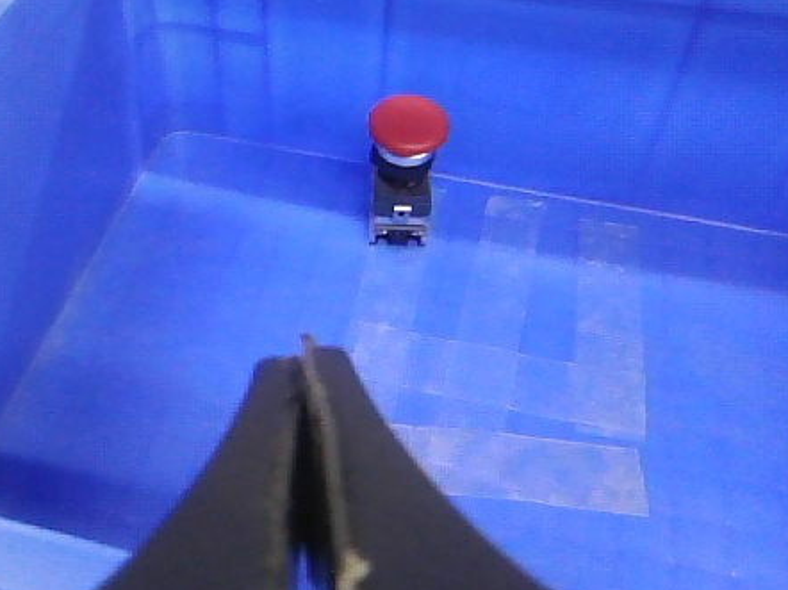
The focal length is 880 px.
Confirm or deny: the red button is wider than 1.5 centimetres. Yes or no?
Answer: Yes.
